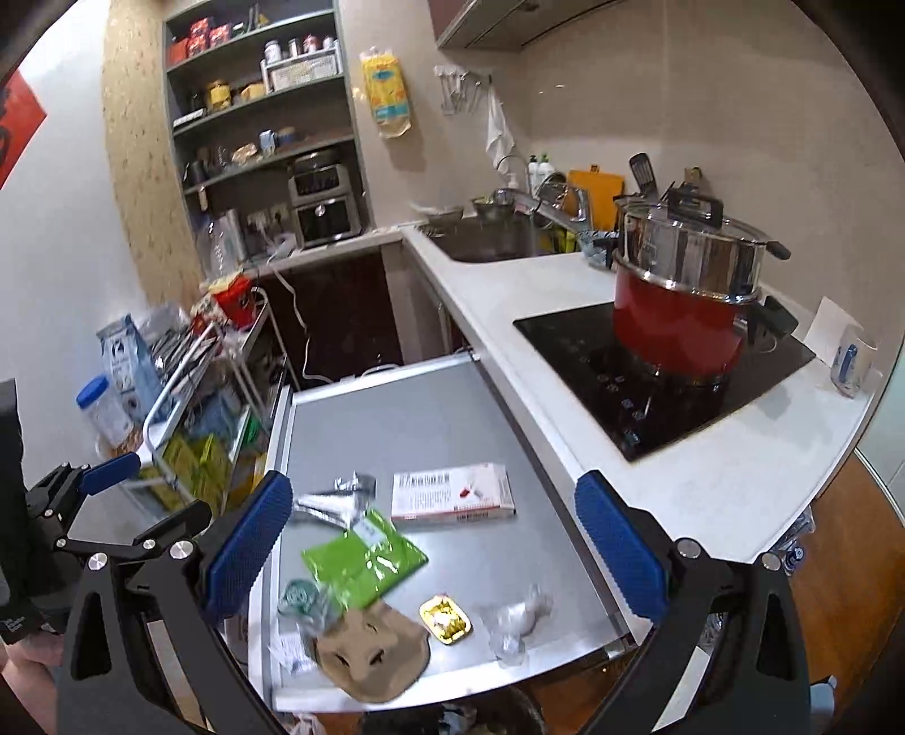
Question: Size comparison in the real world: which is bigger, the gold foil packet or the box located at (475, 491)?
Answer: the box

Question: Given the box located at (475, 491), is the gold foil packet down or up from it in the picture?
Answer: down

Question: what move in the camera's directions, left/right, up/down and forward/back, gets the green bag located at (360, 565) to where the box located at (475, 491) is?
Answer: 13.0 cm right, then 6.9 cm up, then 6.5 cm forward

